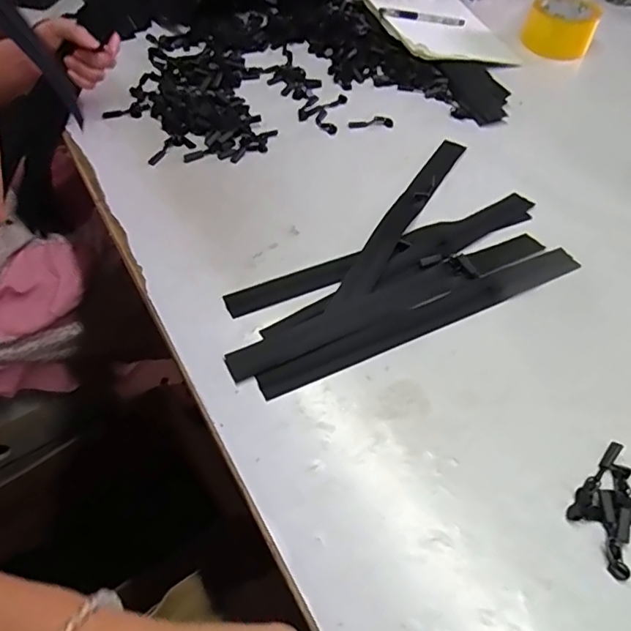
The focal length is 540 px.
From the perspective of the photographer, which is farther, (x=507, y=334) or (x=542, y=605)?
(x=507, y=334)

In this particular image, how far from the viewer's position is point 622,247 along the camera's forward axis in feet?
1.884

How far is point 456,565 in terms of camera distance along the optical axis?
1.238ft

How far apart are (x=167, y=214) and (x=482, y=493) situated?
0.418 m

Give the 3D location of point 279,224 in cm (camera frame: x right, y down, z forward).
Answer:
(-3.9, -9.8, 57.6)

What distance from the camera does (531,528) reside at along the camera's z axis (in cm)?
39.3

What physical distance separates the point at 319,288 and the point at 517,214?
24.8 centimetres

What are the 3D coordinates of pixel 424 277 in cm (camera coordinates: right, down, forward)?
(10.9, -3.7, 53.3)

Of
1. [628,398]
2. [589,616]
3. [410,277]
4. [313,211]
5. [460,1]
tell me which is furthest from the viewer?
[460,1]

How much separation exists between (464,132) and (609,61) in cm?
36.3

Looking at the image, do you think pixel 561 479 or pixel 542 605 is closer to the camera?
pixel 542 605

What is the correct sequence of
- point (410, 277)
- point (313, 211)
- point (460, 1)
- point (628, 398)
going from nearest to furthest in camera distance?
point (628, 398)
point (410, 277)
point (313, 211)
point (460, 1)

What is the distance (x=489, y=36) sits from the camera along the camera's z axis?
0.865 metres

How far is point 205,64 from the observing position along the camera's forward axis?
0.747 m

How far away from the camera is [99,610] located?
252 mm

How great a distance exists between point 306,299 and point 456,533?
0.804 ft

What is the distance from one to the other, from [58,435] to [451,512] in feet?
2.128

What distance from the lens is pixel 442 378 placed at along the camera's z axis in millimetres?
474

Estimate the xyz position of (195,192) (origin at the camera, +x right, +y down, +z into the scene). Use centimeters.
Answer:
(-13.6, -14.0, 61.1)

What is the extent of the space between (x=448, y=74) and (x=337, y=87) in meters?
0.158

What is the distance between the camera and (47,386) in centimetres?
74.7

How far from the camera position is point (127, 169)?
62.1cm

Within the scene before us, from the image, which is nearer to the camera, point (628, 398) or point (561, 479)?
point (561, 479)
